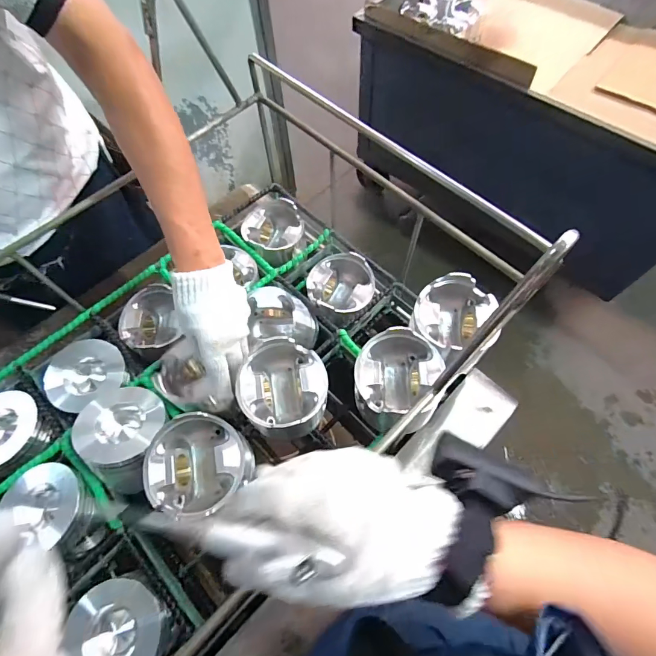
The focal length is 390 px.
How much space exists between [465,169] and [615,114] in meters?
0.433

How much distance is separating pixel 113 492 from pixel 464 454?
0.498 m

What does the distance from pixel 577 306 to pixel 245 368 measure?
1407mm

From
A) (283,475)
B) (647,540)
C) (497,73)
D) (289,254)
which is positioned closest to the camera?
(283,475)

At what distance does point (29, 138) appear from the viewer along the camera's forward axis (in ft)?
1.668

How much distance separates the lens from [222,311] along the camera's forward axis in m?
0.478

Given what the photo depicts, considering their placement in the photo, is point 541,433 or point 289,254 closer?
point 289,254

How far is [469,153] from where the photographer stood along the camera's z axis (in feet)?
4.344

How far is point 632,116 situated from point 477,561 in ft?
4.515

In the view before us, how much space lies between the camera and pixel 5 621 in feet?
0.712

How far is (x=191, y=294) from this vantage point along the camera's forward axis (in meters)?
0.452

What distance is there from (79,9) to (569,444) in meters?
1.620

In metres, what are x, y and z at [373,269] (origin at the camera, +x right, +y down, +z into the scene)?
(0.077, -0.099, 0.657)

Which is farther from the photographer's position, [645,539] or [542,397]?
[542,397]

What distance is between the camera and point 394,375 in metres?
0.538

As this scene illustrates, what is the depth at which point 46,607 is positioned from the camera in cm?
23.0

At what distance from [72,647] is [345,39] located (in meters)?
2.826

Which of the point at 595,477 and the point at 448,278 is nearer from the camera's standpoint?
the point at 448,278

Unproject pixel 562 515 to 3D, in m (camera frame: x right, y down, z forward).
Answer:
(0.698, 0.558, 1.158)

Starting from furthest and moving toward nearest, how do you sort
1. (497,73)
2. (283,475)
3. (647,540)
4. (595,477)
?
(595,477) → (647,540) → (497,73) → (283,475)

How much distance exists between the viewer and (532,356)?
1.429 m

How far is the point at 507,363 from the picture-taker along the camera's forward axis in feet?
4.792

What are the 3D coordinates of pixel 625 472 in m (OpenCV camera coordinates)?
(0.955, 0.464, 1.252)
